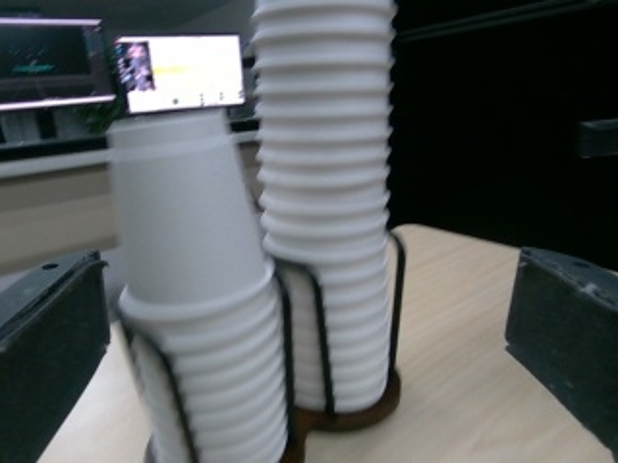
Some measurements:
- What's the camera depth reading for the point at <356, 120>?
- 24.1 cm or so.
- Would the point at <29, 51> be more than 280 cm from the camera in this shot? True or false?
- False.
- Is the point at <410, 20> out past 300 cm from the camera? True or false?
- False.
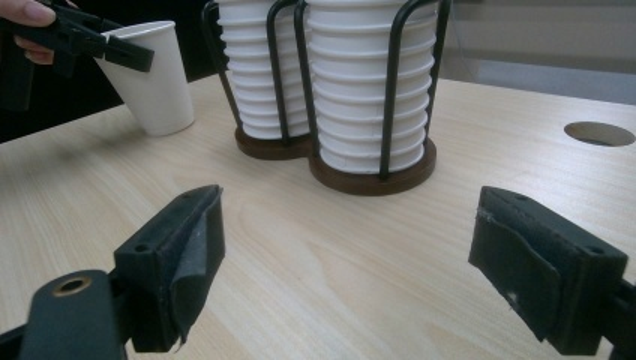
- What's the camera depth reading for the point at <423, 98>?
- 22.6 cm or so.
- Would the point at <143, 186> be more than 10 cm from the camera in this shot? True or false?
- True.
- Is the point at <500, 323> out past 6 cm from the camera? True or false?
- True.
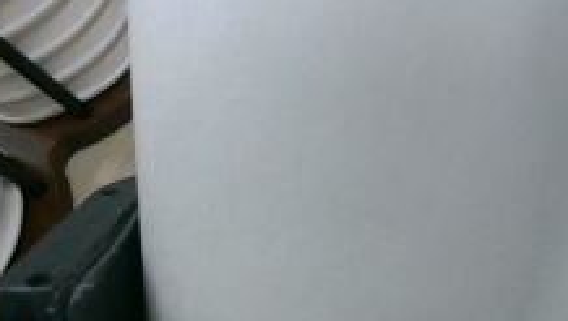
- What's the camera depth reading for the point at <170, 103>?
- 6.6 cm or so.
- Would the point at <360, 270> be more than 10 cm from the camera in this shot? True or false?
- False.
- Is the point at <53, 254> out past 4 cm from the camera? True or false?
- True.
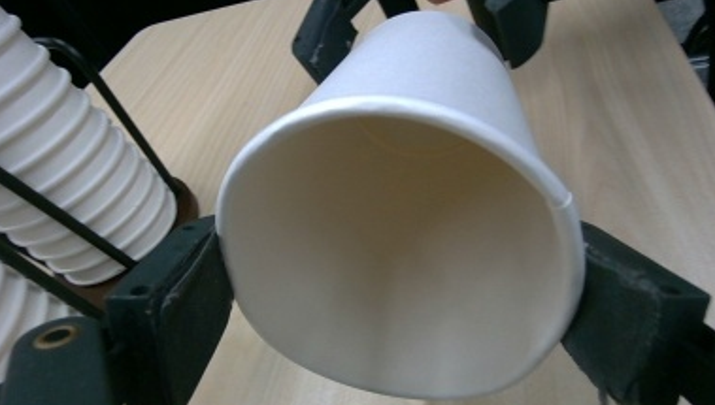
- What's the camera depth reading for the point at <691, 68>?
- 25.7 cm or so.
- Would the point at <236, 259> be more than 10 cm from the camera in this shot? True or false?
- False.
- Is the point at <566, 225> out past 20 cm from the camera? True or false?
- False.
